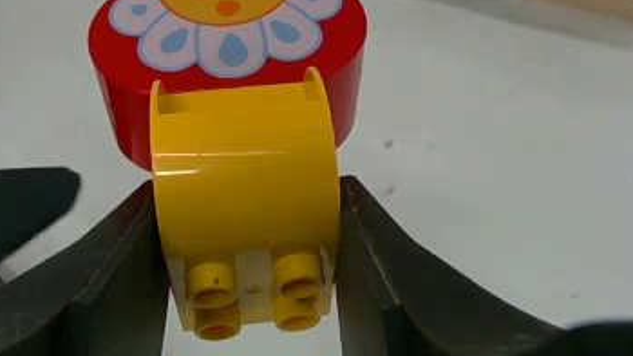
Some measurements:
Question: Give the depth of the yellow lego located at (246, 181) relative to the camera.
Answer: approx. 0.125 m

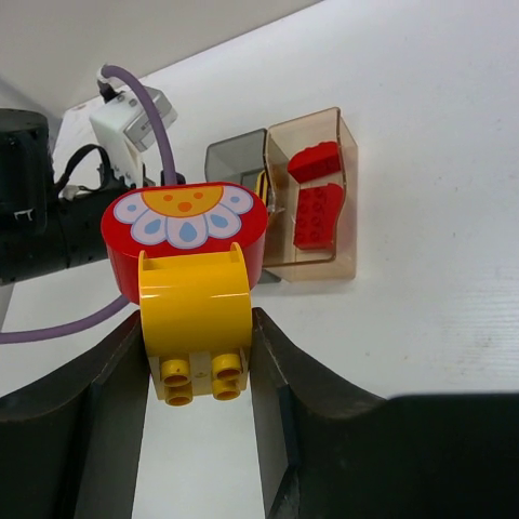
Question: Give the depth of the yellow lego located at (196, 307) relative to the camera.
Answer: approx. 0.126 m

